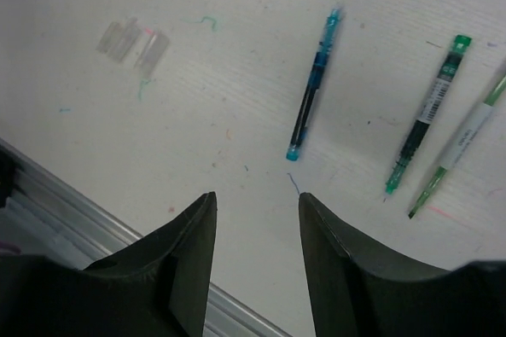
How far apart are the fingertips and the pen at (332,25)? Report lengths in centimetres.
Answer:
About 14 centimetres straight-line.
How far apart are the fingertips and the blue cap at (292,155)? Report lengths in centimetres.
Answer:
About 12 centimetres straight-line.
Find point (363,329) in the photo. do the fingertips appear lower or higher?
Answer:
The fingertips are higher in the photo.
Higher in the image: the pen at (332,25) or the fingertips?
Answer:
In the image, the pen at (332,25) appears higher than the fingertips.
